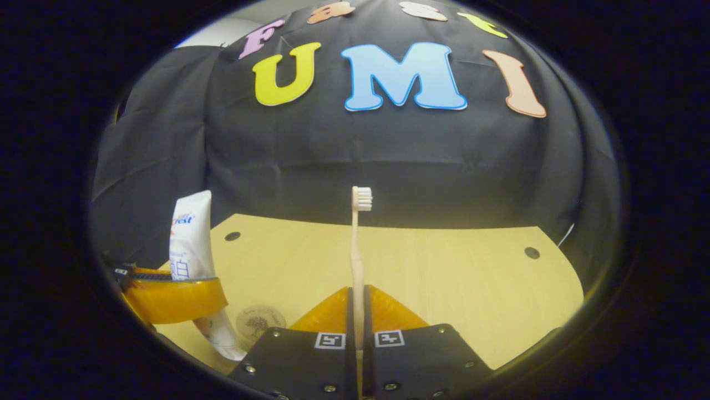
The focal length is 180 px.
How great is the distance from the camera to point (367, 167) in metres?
0.524

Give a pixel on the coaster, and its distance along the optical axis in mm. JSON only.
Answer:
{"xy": [260, 320], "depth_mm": 192}

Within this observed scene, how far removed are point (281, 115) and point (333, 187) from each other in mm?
368

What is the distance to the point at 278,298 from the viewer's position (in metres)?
0.249

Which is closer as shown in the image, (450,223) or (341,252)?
(341,252)

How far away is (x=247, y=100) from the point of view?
0.540m

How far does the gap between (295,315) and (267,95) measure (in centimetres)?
79.2

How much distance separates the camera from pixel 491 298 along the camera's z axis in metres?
0.196

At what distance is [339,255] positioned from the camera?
14.48 inches

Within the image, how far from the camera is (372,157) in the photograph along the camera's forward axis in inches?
20.02

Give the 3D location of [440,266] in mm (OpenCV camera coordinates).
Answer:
(165, 135, 304)

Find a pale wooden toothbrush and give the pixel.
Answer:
[356, 250]

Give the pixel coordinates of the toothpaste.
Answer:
[188,245]

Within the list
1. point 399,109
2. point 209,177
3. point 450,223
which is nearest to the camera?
point 399,109

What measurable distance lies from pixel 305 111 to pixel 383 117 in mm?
266

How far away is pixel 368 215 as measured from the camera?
1.881ft

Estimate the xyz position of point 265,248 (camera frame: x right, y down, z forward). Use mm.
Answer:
(-227, 122, 393)

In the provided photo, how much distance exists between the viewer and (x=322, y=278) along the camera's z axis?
0.993ft

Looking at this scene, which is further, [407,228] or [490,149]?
[407,228]

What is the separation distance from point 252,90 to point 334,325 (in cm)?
89.5
